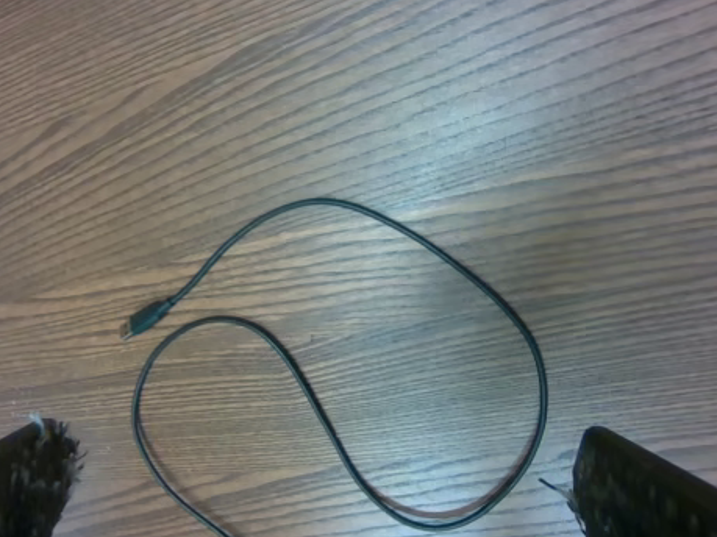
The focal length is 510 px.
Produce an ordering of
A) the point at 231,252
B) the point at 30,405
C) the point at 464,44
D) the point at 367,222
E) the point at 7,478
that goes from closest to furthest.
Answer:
1. the point at 7,478
2. the point at 464,44
3. the point at 367,222
4. the point at 231,252
5. the point at 30,405

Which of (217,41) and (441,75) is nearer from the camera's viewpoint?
(441,75)

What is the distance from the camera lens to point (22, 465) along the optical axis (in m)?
0.075

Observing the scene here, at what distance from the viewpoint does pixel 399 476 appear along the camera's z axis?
1.111 ft

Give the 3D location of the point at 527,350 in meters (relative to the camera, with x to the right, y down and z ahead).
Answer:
(0.099, 0.048, 0.304)

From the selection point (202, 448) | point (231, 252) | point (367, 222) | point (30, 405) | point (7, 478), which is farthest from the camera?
point (30, 405)

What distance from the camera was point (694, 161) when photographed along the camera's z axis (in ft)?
0.874

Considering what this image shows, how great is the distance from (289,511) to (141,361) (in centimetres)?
15.6

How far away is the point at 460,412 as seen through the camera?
32.1 cm

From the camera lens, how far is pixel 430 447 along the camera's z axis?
330mm

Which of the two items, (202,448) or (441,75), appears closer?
(441,75)

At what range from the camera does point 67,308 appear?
382 mm

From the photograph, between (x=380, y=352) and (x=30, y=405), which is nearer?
(x=380, y=352)

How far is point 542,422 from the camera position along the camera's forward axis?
30.8 centimetres

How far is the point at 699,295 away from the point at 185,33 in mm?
340

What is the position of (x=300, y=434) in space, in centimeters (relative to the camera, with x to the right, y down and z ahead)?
(-4.0, 11.6, 35.1)

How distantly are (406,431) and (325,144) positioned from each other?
0.625ft

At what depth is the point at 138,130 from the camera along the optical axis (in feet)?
1.116

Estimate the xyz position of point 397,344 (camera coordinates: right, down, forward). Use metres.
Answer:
(0.024, 0.048, 0.323)

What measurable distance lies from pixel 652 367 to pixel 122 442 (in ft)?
1.229

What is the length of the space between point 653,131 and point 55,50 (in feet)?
1.264

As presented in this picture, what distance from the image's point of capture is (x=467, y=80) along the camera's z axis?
0.936 ft

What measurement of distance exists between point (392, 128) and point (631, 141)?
12.7 centimetres
